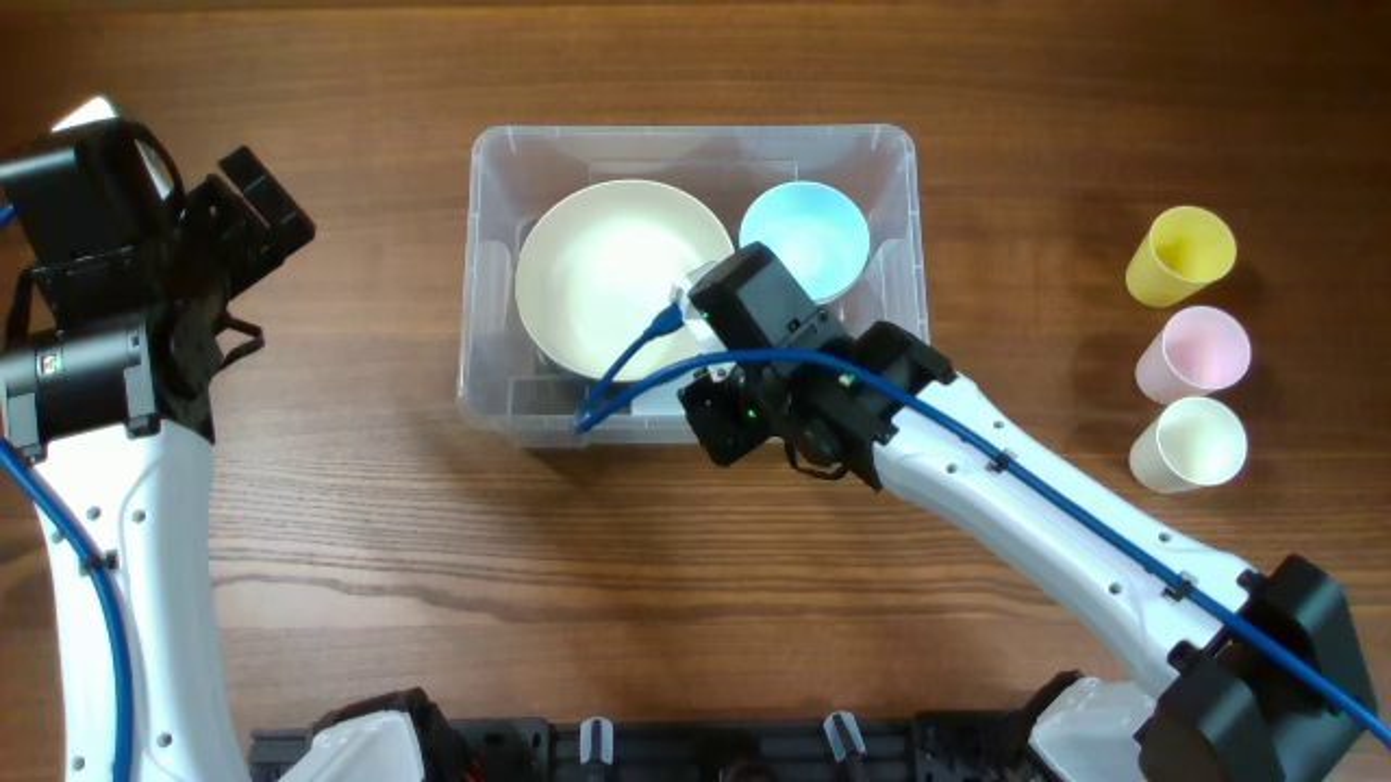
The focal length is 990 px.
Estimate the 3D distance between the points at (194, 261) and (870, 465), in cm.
38.8
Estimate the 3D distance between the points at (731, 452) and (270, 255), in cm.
32.7
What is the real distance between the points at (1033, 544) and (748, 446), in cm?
27.1
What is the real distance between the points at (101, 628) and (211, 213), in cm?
27.9
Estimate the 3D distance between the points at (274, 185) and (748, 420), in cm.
33.6
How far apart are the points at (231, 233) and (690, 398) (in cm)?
30.8
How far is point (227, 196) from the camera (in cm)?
58.9
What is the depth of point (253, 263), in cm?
60.9
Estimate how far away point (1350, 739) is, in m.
0.45
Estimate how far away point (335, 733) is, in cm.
65.8
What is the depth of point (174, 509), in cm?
43.4
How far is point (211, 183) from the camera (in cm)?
58.4
